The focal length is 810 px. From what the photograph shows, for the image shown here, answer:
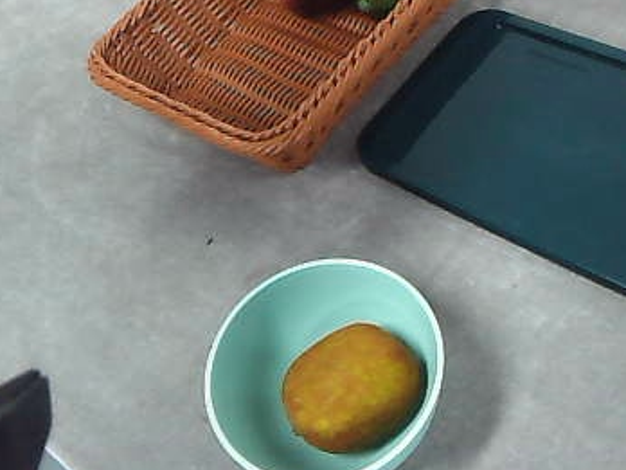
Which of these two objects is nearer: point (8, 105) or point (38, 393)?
point (38, 393)

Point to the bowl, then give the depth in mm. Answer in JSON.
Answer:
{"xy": [236, 391], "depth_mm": 419}

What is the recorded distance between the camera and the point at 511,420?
41.5 cm

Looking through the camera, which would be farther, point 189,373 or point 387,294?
point 189,373

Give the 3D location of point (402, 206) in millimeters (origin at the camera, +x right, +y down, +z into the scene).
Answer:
(56, -18, 505)

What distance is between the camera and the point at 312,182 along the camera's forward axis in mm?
533

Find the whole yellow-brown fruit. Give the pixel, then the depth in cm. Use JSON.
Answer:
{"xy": [355, 386], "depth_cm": 39.7}

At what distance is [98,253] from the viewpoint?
1.782 ft

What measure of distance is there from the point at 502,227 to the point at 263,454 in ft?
0.623

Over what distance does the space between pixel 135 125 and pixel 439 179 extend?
0.237 meters

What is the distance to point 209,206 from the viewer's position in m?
0.543

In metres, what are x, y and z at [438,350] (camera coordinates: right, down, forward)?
(0.060, 0.055, 0.388)

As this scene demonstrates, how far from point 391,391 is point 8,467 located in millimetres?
299

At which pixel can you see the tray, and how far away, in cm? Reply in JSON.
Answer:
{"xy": [621, 168], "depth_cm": 47.8}

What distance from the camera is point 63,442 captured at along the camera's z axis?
47.1 centimetres

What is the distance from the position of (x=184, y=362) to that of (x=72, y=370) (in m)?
0.070

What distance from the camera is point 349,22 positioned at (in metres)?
0.596

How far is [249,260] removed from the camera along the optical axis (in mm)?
511

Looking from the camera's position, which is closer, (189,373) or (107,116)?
(189,373)

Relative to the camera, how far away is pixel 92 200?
1.874 ft
